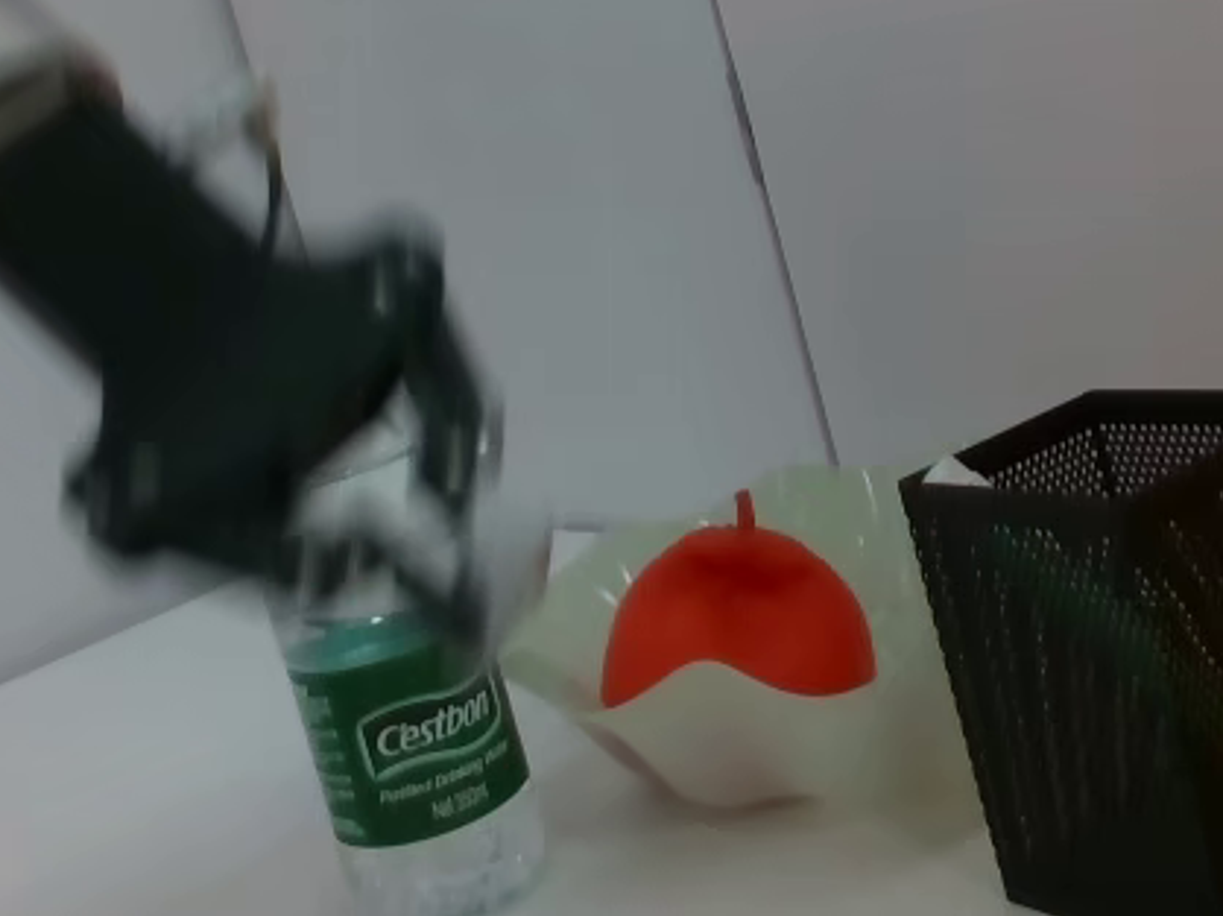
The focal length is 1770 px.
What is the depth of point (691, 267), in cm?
78.3
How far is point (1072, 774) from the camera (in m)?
0.400
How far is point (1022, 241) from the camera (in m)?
0.645
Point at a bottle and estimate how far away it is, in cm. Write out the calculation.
Pixel: (411, 733)
Edge pixels: (323, 785), (515, 731)
Size in the image = √((515 − 323)² + (785 − 731)²) = 199 px
Real size ≈ 5.5 cm
Distance from the camera = focal length × real size ÷ size in the image = 1770 × 5.5 ÷ 199 = 48.9 cm
